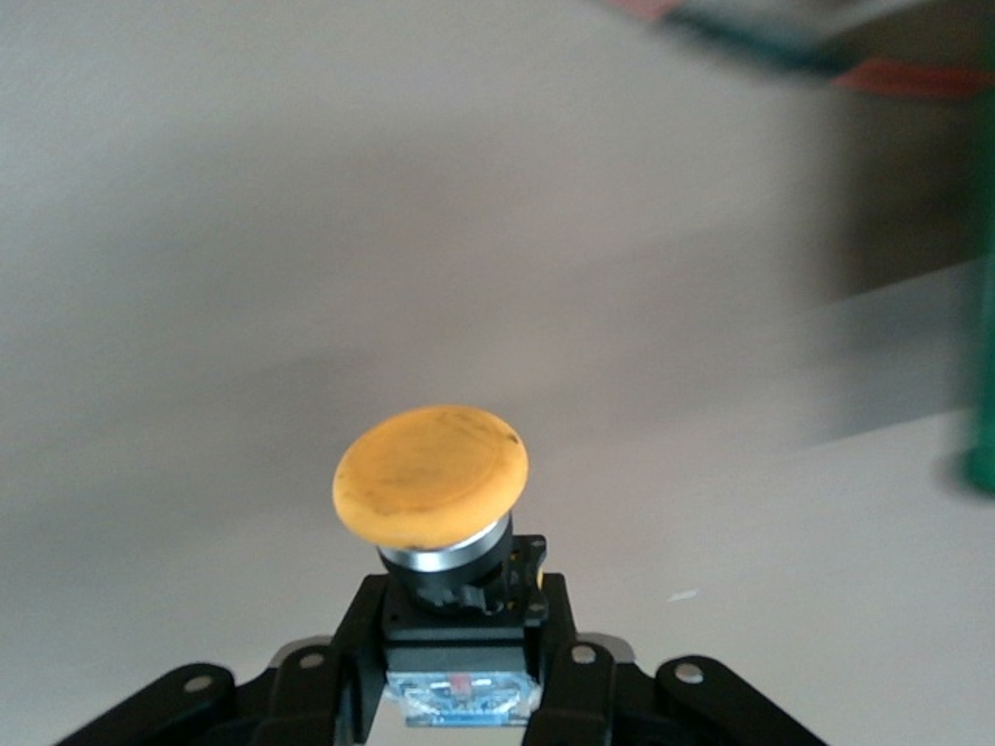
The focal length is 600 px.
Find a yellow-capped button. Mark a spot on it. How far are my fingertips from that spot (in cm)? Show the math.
Where the fingertips would meet: pixel (464, 607), depth ≈ 16.4 cm
Yellow-capped button: pixel (437, 473), depth ≈ 11.5 cm
Forward = object depth − fingertip depth = 11.5 − 16.4 = -4.9 cm
Right of the fingertips ≈ -0.2 cm
Down from the fingertips ≈ -4.4 cm
Total distance = √(forward² + right² + down²) = √((-4.9)² + (-0.2)² + (-4.4)²) = 6.6 cm
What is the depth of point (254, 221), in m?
0.206
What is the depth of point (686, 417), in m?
0.258
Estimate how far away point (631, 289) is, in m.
0.227
